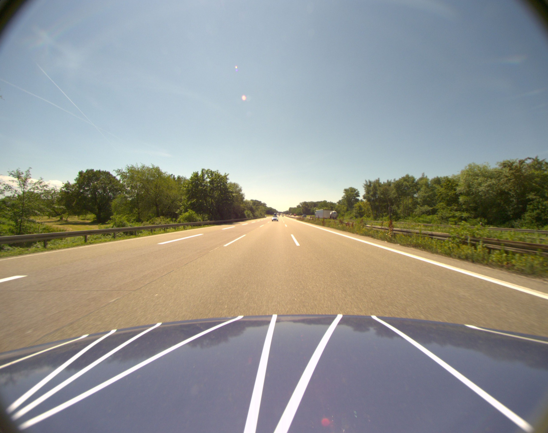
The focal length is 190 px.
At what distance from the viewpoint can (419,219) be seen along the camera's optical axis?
41.0 m

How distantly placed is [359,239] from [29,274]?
576 inches

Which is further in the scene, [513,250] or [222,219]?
[222,219]

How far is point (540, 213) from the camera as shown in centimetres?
2268

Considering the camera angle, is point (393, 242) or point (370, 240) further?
point (370, 240)

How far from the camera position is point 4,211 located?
10117mm

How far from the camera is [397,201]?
160 feet

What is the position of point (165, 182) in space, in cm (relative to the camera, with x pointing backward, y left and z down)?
(-5005, 2839, -933)

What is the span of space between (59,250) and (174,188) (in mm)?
43911

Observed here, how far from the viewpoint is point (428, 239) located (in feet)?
27.8

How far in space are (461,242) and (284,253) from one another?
662 centimetres

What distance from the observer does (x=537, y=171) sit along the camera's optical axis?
22.6 m

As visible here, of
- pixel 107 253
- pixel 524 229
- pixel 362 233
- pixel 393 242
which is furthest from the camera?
pixel 524 229

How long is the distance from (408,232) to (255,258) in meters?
8.13

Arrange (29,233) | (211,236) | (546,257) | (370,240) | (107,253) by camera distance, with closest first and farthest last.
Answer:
(546,257) < (107,253) < (370,240) < (211,236) < (29,233)

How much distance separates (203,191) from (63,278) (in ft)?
109

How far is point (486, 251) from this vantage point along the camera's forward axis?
6.03 m

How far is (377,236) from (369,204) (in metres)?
66.8

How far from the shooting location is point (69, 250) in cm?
1003

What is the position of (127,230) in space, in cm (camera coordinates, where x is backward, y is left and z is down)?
(-1443, 1109, 90)

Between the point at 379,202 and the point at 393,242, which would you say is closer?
the point at 393,242

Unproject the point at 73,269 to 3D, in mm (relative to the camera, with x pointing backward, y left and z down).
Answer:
(-6229, 6519, 1632)

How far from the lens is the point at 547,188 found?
21768 millimetres
